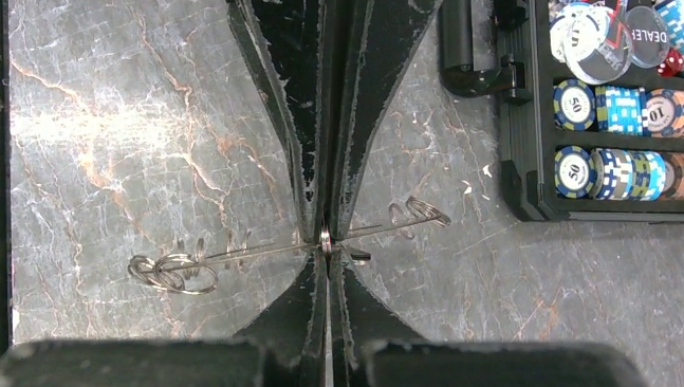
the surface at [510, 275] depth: 383 millimetres
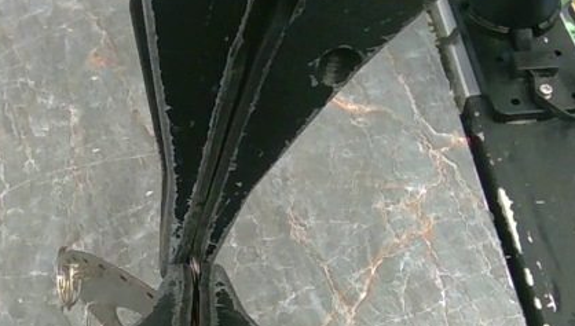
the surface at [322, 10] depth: 91 millimetres
